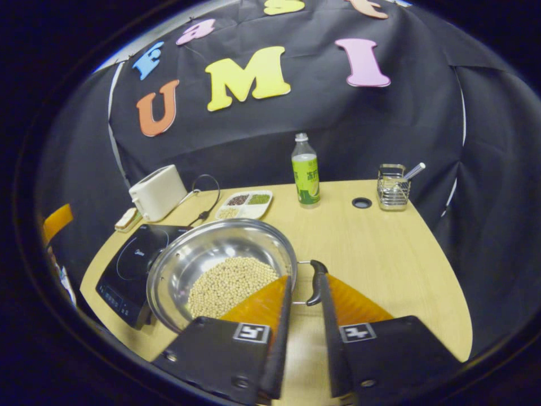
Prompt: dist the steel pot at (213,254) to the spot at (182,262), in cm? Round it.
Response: 7 centimetres

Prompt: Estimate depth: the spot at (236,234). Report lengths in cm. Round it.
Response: 35 centimetres

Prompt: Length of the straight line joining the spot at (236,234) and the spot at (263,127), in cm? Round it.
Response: 53 centimetres

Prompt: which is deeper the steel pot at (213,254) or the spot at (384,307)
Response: The steel pot at (213,254)

